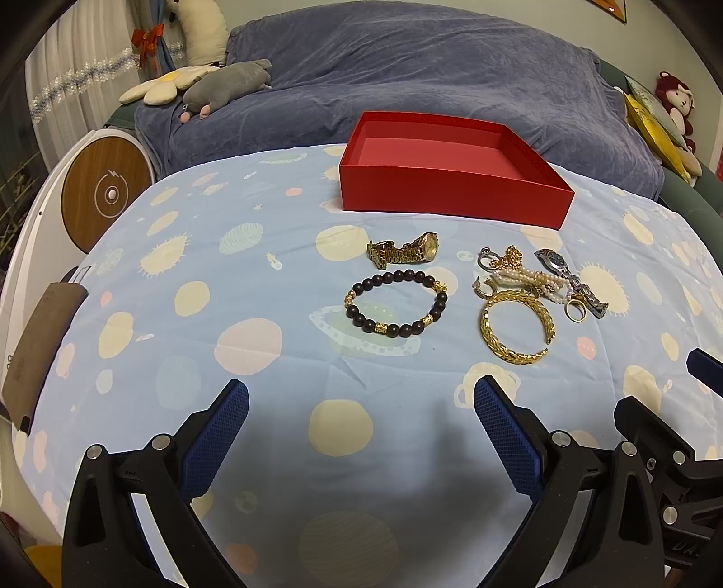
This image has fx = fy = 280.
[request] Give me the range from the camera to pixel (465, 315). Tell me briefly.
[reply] 184 millimetres, roughly.
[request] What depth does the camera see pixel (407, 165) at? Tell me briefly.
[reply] Looks like 338 millimetres.
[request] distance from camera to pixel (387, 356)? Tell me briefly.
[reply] Approximately 168 millimetres.
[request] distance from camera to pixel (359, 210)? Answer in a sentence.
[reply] The camera is 268 millimetres from pixel (359, 210).
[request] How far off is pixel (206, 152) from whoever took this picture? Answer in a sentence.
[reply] Pixel (206, 152) sits about 805 millimetres away.
